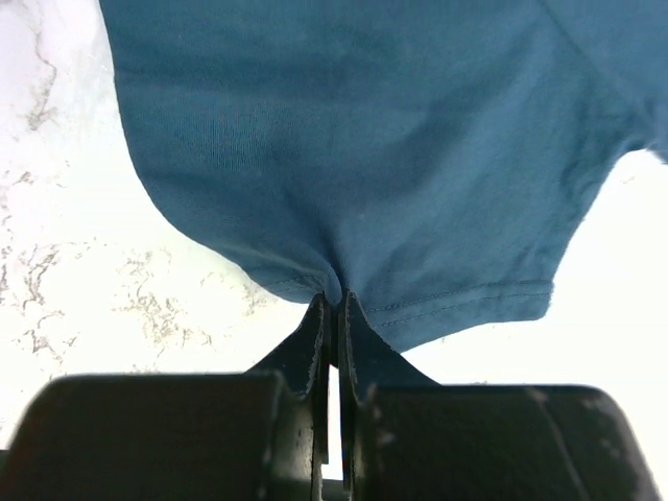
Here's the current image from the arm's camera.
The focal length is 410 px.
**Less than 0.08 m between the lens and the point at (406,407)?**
yes

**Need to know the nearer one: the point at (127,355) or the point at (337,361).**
the point at (337,361)

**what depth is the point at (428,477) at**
0.029 m

